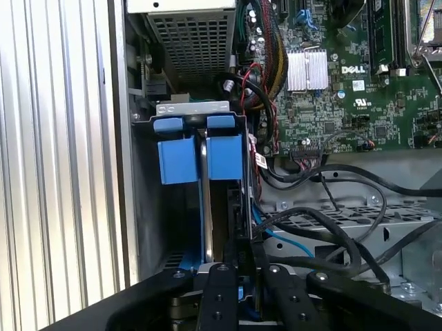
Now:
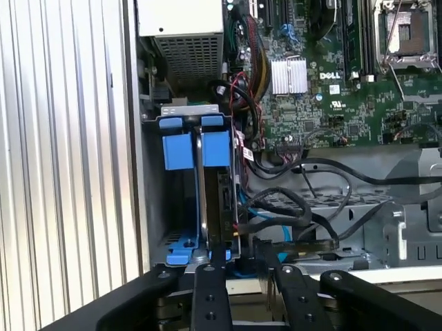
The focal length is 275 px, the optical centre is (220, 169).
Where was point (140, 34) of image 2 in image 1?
[129, 11]
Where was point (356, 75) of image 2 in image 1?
[385, 68]
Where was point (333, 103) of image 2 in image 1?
[357, 101]
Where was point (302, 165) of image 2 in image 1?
[321, 172]
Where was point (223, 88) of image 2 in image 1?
[231, 84]
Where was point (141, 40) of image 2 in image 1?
[131, 19]
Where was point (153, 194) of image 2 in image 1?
[147, 212]
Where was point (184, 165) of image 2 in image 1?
[185, 177]
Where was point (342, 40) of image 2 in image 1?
[368, 28]
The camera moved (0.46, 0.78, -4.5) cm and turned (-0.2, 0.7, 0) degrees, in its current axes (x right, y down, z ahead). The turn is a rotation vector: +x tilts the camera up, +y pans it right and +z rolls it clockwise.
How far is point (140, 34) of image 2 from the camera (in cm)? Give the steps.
In image 1: (129, 11)
Lens distortion: small
With the camera's turn undone = (129, 11) rotated by (0.2, -0.7, 0) degrees = (125, 9)
Parallax in y = 9 − 34 = -25 px
Pixels from centre = 9 − 169 = -160 px
Depth = (focal length × move down − pixels from centre × move ahead) ÷ parallax = (275 × 0.78 − (-160) × (-4.5)) ÷ (-25) = (214.5 − 720) ÷ (-25) = -505.5 ÷ (-25) = 20.2 cm
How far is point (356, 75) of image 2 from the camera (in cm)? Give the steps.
In image 1: (385, 68)
Lens distortion: small
With the camera's turn undone = (385, 68) rotated by (0.2, -0.7, 0) degrees = (381, 68)
Parallax in x = 381 − 356 = 25 px
Pixels from centre = 381 − 220 = 161 px
Depth = (focal length × move right − pixels from centre × move ahead) ÷ parallax = (275 × 0.46 − 161 × (-4.5)) ÷ 25 = (126.5 − (-724.5)) ÷ 25 = 851 ÷ 25 = 34.0 cm
